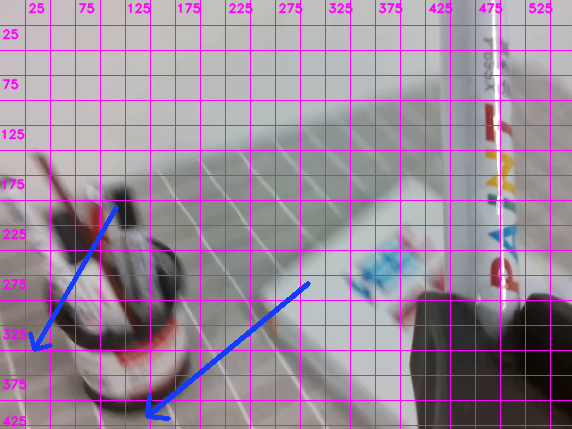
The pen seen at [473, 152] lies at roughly 113 mm from the camera.
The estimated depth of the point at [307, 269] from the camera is 484 mm.
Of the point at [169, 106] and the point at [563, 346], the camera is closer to the point at [563, 346].
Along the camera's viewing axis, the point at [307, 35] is 590 mm out.
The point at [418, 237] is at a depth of 518 mm.
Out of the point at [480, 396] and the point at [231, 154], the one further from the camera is the point at [231, 154].
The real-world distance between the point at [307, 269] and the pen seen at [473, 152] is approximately 375 mm.
